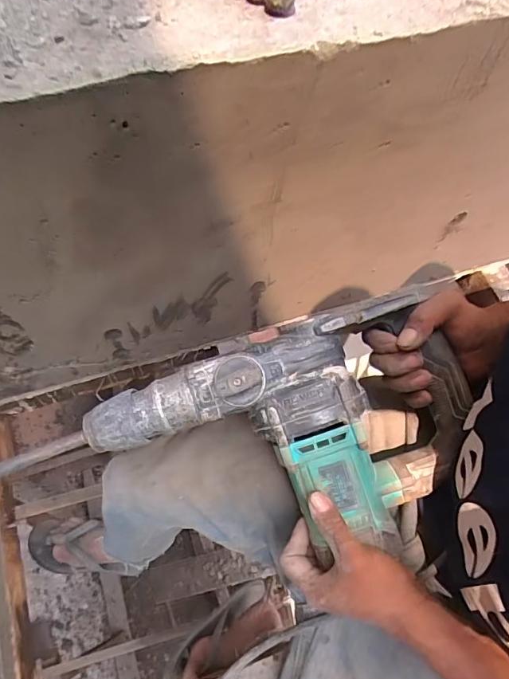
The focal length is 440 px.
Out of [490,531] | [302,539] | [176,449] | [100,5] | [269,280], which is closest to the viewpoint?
[490,531]

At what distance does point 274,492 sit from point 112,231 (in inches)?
12.55

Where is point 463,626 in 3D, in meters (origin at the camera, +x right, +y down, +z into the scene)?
(0.167, 0.234, 0.349)

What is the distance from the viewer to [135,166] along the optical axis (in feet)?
1.231

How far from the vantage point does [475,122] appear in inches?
18.81

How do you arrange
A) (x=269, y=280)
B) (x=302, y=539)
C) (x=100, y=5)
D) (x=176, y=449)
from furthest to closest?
(x=269, y=280), (x=176, y=449), (x=302, y=539), (x=100, y=5)

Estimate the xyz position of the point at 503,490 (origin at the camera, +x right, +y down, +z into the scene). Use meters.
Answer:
(0.166, 0.103, 0.298)

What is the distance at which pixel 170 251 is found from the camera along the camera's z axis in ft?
1.551

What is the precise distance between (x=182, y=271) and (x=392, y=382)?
255 mm

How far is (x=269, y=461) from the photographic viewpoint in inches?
19.19

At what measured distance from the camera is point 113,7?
36.3 centimetres

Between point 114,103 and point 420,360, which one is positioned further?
point 420,360

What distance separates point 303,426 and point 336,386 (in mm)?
46

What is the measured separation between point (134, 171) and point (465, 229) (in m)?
0.480

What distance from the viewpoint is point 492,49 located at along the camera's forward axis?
411mm

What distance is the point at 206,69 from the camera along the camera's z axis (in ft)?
1.091

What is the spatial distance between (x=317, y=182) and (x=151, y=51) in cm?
19.9

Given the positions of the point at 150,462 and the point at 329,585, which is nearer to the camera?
the point at 329,585

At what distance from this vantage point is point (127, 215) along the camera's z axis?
16.31 inches

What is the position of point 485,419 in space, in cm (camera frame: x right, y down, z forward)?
(17.1, 6.2, 33.6)

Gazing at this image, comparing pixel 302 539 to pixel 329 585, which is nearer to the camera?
pixel 329 585

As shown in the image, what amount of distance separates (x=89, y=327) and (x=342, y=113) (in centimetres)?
35.0

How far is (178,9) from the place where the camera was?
370mm
